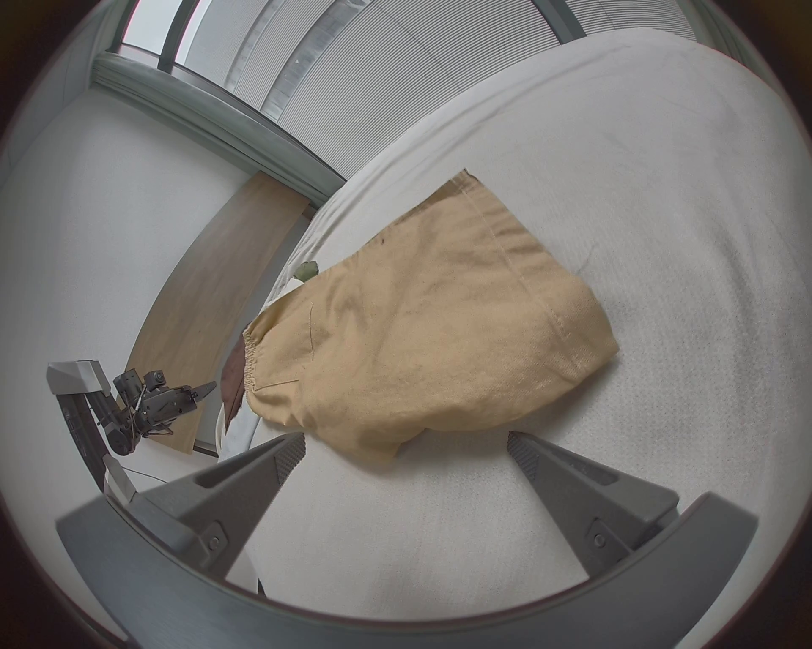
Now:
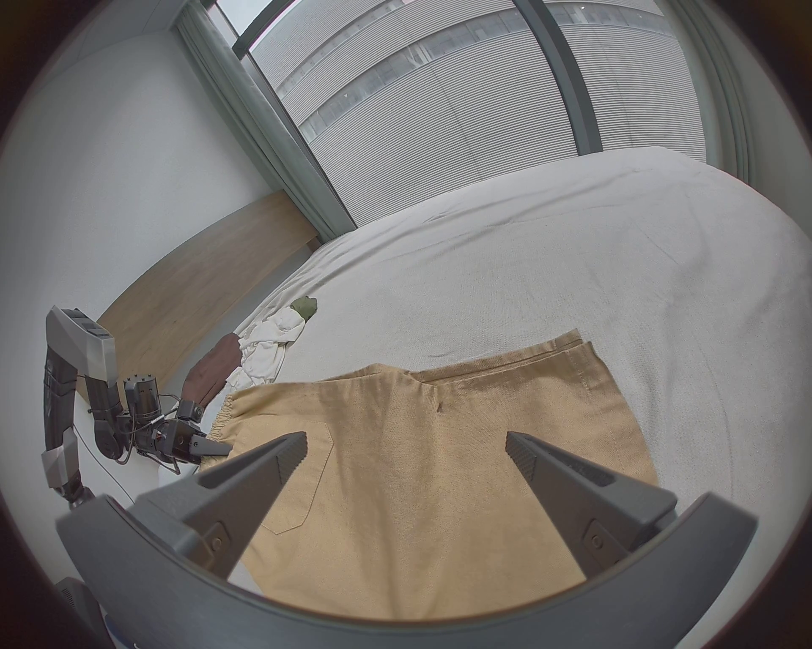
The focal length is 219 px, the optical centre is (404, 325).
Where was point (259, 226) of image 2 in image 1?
[249, 214]
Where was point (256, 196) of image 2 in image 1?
[236, 187]
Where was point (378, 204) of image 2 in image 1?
[361, 151]
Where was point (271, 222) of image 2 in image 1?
[260, 205]
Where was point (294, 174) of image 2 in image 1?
[266, 151]
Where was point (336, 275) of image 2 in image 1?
[332, 232]
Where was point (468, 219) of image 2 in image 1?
[452, 128]
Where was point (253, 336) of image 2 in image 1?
hidden
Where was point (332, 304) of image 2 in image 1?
[330, 261]
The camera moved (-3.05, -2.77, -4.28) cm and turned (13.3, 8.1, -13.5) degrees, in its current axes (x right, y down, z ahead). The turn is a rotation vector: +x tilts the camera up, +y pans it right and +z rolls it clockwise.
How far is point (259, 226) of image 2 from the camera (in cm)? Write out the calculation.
In image 1: (249, 214)
Lens distortion: too large to triangulate
Depth by eye ≈ 100.5 cm
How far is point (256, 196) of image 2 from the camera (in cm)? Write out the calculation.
In image 1: (236, 187)
Lens distortion: too large to triangulate
Depth by eye ≈ 106.1 cm
